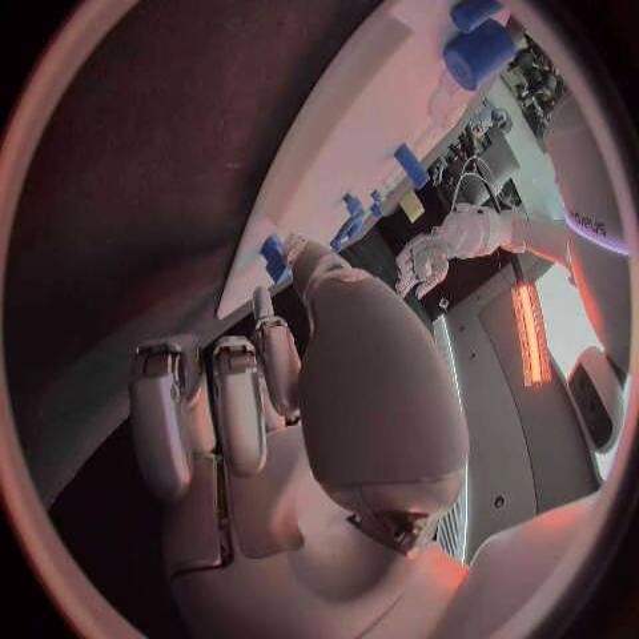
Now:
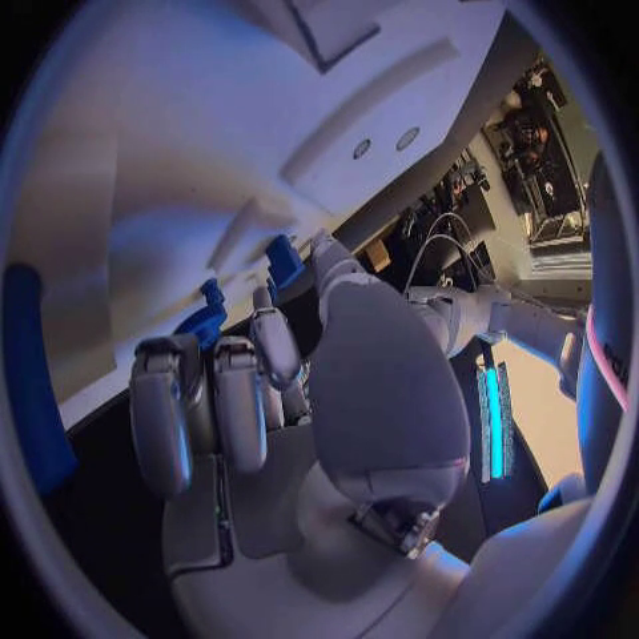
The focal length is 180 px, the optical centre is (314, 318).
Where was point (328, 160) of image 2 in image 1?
[421, 146]
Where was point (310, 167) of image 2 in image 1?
[418, 149]
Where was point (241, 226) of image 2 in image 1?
[395, 169]
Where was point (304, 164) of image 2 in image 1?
[416, 148]
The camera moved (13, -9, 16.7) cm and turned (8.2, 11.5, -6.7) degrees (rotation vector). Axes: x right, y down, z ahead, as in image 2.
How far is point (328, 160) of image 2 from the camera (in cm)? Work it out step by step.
In image 1: (421, 146)
Lens distortion: too large to triangulate
Estimated depth ~ 8.1 cm
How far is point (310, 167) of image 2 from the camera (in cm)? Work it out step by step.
In image 1: (418, 149)
Lens distortion: too large to triangulate
Estimated depth ~ 7.8 cm
